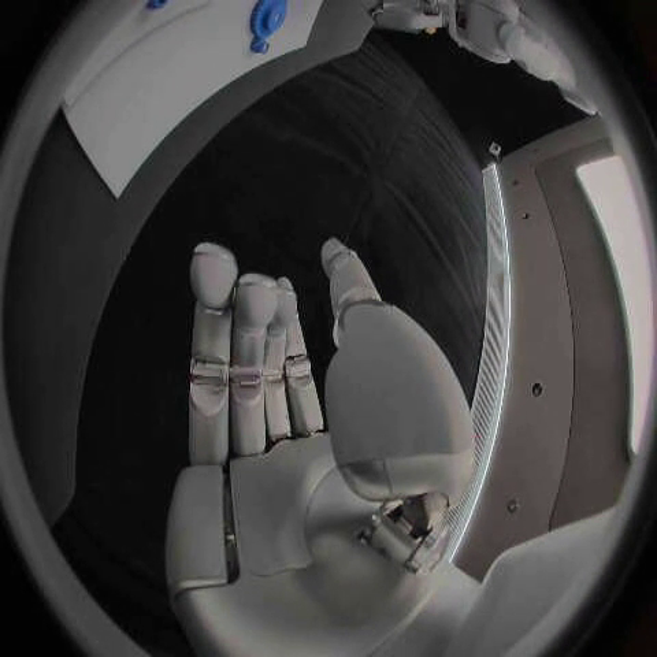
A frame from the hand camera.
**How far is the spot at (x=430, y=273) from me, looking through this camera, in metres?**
0.899

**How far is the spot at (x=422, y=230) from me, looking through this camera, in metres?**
0.888

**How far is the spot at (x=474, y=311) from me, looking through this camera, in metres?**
1.118

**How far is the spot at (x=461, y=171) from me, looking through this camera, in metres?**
1.213

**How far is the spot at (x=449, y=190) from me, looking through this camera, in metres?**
1.061

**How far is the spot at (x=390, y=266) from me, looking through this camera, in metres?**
0.778

